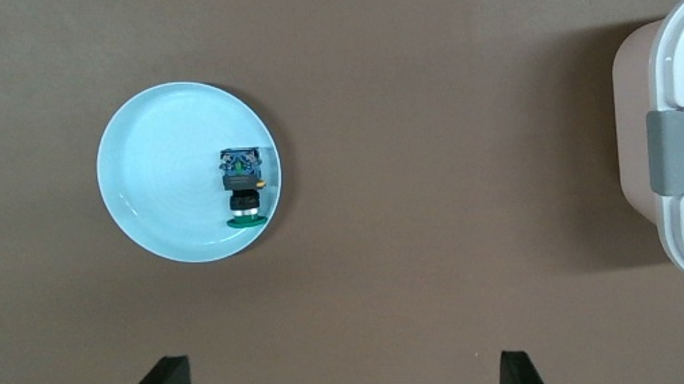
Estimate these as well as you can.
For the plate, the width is 7.2 in.
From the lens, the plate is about 21.4 in away.
